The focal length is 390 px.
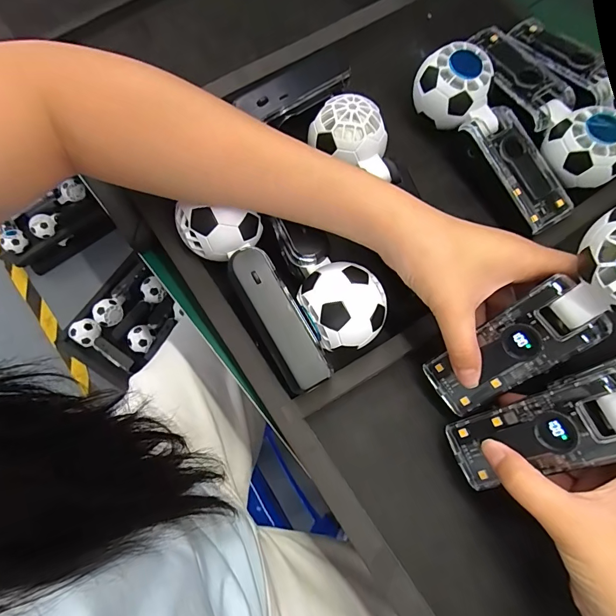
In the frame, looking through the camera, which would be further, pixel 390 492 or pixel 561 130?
pixel 561 130

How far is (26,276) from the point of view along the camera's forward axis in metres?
1.22

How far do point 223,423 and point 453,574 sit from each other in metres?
0.33

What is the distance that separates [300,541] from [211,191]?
17.69 inches

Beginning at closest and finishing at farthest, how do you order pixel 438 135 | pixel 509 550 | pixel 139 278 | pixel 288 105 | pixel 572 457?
pixel 572 457
pixel 509 550
pixel 288 105
pixel 438 135
pixel 139 278

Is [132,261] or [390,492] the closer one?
[390,492]

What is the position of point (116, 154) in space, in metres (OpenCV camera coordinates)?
(-0.114, -0.091, 0.233)

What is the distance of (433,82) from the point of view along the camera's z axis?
328mm

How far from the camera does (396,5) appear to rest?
1.269 feet

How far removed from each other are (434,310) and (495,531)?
15.6cm

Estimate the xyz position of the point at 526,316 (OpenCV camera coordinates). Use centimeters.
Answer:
(13.6, 0.5, 24.5)

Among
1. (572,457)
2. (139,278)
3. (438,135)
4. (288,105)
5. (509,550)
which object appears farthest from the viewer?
(139,278)

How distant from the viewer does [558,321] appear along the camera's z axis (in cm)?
23.6

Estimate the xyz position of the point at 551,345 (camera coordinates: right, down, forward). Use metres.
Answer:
(0.148, 0.023, 0.237)

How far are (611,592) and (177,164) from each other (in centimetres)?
31.7

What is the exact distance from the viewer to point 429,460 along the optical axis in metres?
0.29

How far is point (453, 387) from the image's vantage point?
0.920 feet

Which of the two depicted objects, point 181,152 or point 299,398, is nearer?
point 181,152

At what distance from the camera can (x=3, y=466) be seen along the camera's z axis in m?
0.16

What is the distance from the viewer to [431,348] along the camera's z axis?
30.3cm

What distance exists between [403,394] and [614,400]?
0.13 meters

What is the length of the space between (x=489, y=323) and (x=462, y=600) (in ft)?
0.59

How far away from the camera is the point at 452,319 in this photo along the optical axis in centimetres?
23.9
